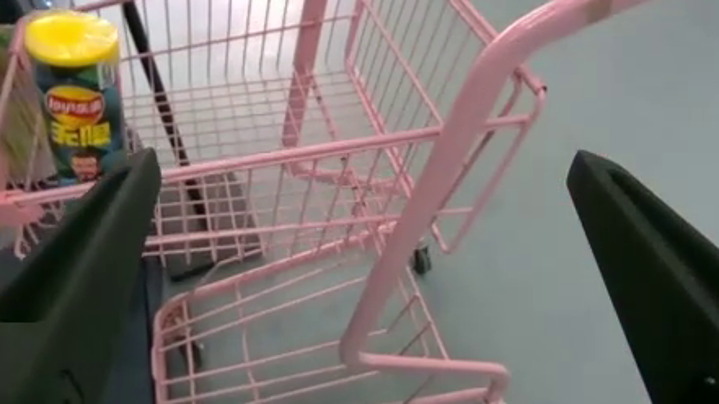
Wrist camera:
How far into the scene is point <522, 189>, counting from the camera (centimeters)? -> It's about 144.0 centimeters away.
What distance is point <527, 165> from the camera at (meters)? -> I'd say 1.495 meters.
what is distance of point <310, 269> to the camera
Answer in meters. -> The camera is 1.174 meters from point <310, 269>.
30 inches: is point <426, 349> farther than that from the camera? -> Yes.
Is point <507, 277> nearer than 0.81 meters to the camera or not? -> No.
